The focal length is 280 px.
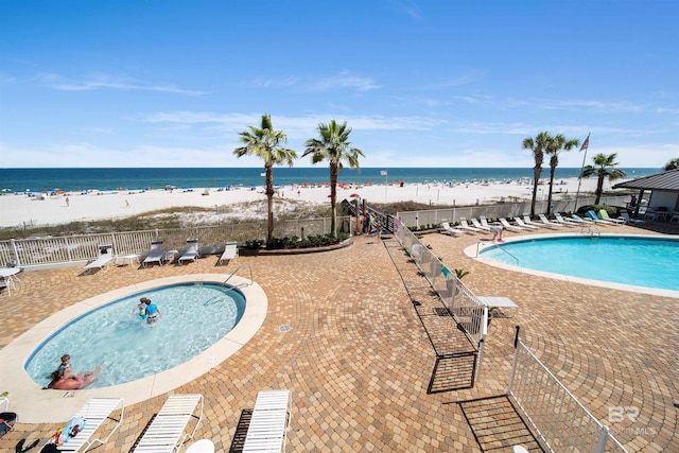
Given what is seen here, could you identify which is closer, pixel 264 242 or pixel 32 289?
pixel 32 289

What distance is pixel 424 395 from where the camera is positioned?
5324mm

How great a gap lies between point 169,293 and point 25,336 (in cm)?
366

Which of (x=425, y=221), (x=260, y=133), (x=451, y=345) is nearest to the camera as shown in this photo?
(x=451, y=345)

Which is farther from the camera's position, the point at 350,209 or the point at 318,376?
the point at 350,209

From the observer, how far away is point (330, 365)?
6.11m

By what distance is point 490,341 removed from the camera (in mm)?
7000

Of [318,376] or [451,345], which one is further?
[451,345]

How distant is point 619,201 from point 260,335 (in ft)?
122

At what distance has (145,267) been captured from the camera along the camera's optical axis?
40.4ft

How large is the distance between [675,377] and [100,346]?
13539 millimetres

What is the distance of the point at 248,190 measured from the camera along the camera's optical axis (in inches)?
2340

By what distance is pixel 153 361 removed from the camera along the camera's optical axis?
6961 millimetres

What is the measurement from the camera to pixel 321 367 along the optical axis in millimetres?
6051

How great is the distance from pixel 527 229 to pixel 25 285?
27.1 m

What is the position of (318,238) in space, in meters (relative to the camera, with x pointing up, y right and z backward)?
(-0.65, -1.15, -15.60)

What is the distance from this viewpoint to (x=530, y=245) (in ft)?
57.6

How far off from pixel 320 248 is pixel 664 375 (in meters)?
12.1

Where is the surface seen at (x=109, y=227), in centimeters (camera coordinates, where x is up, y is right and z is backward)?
(-9, -1918, -2342)

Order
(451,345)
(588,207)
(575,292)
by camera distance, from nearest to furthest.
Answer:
1. (451,345)
2. (575,292)
3. (588,207)

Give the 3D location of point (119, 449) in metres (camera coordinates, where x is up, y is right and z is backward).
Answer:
(-3.42, -3.38, -4.30)

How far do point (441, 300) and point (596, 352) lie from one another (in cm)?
376

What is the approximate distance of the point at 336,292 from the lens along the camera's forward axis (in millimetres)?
9773
